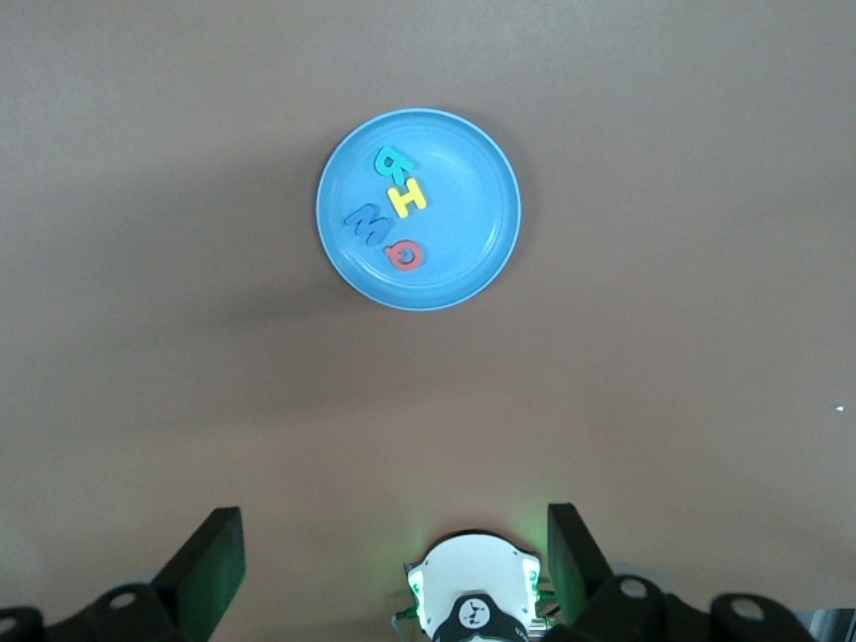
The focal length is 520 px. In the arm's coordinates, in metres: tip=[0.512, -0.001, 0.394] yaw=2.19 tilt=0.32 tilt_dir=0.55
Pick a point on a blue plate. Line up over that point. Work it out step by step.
Blue plate: pixel (417, 206)
Where the gripper would land: (423, 216)
Offset right in the picture ≈ -0.005 m
Offset up in the picture ≈ 0.010 m
Picture right, in the arm's axes = (cos(yaw), sin(yaw)) = (cos(2.19), sin(2.19)) = (-0.580, 0.814)
Picture up, in the arm's axes = (-sin(yaw), cos(yaw)) = (-0.814, -0.580)
Move = offset right × picture right + offset up × picture up = -0.005 × (-0.580, 0.814) + 0.010 × (-0.814, -0.580) = (-0.005, -0.010) m
New position = tip + move = (0.512, -0.001) + (-0.005, -0.010) = (0.507, -0.011) m
Length of the move = √((-0.005)² + (-0.010)²) = 0.011 m
Lined up before moving (within 0.02 m)? 0.011 < 0.02, so yes
